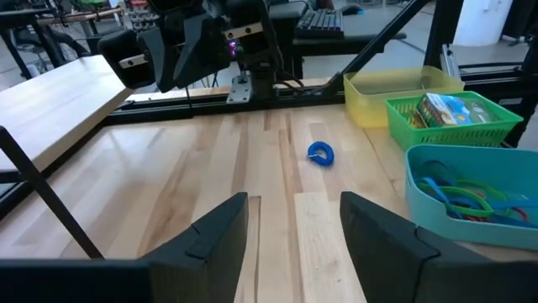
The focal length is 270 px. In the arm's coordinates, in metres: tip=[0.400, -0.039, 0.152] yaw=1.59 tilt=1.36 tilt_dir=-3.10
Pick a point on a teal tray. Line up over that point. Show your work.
Teal tray: at (503, 167)
Spot straight below the gripper: below the picture
Error right in the picture ≈ 0.243 m
Error up in the picture ≈ 0.169 m
Picture right, in the arm's axes = (cos(yaw), sin(yaw)) = (cos(1.59), sin(1.59)) = (-0.019, 1.000)
Picture up, in the arm's axes = (-sin(yaw), cos(yaw)) = (-1.000, -0.019)
Move = error right × picture right + error up × picture up = 0.243 × (-0.019, 1.000) + 0.169 × (-1.000, -0.019) = (-0.174, 0.240) m
Target = tip + move = (0.400, -0.039) + (-0.174, 0.240) = (0.226, 0.201) m
Distance to move = √((-0.174)² + 0.240²) = 0.296 m
Already lined up (within 0.02 m)? 0.296 ≥ 0.02, so no
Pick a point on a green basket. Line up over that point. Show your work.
Green basket: at (484, 134)
Spot straight below the gripper: below the picture
Error right in the picture ≈ 0.269 m
Error up in the picture ≈ 0.243 m
Picture right, in the arm's axes = (cos(yaw), sin(yaw)) = (cos(1.59), sin(1.59)) = (-0.019, 1.000)
Picture up, in the arm's axes = (-sin(yaw), cos(yaw)) = (-1.000, -0.019)
Move = error right × picture right + error up × picture up = 0.269 × (-0.019, 1.000) + 0.243 × (-1.000, -0.019) = (-0.248, 0.264) m
Target = tip + move = (0.400, -0.039) + (-0.248, 0.264) = (0.152, 0.225) m
Distance to move = √((-0.248)² + 0.264²) = 0.362 m
Already lined up (within 0.02 m)? 0.362 ≥ 0.02, so no
